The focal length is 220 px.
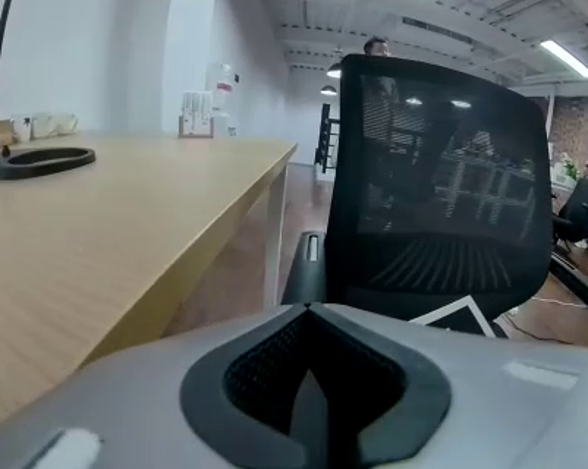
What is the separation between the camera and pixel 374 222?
0.335m

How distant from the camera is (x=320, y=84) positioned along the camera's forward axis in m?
4.023

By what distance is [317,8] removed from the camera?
2.489 meters

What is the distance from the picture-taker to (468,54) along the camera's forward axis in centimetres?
260.6

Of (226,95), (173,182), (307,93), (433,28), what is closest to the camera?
(173,182)

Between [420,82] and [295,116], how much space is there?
4641 millimetres

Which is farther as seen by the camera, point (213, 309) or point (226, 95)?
point (226, 95)

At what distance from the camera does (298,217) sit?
7.174 ft

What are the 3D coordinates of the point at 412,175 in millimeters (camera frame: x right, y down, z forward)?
(200, -96, 333)

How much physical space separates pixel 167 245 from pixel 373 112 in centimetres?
36.3

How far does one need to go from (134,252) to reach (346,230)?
11.16 inches

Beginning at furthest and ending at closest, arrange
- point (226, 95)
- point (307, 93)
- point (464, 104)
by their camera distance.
point (307, 93), point (226, 95), point (464, 104)

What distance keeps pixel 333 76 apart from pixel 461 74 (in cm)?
473.1

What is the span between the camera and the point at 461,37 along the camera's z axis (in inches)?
87.19

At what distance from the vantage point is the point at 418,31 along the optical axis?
239.7 centimetres

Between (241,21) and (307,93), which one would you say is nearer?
(241,21)

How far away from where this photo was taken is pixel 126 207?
135 millimetres

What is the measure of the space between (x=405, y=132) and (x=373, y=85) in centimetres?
10.2

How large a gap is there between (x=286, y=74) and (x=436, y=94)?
520.1 centimetres

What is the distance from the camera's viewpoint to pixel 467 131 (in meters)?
0.317

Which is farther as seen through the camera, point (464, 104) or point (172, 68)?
point (172, 68)

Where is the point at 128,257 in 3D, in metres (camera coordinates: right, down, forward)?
(-0.077, 0.013, 0.091)

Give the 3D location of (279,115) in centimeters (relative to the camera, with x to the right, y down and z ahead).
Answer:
(-33.5, -258.2, 434.8)
